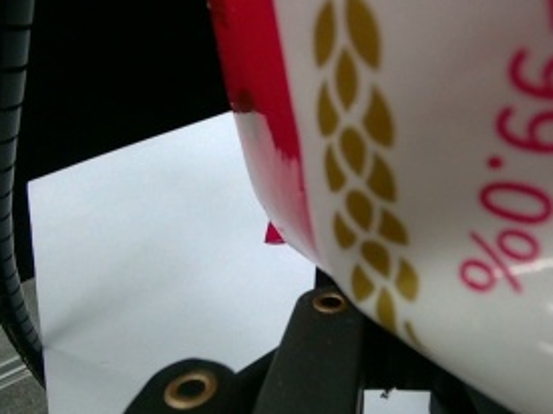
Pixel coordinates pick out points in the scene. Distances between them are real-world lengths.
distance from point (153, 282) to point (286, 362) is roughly 8 inches
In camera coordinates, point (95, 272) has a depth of 11 inches.
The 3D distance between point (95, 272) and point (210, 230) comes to 3 inches.
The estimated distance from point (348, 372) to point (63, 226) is 12 inches.
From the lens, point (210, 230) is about 12 inches away.
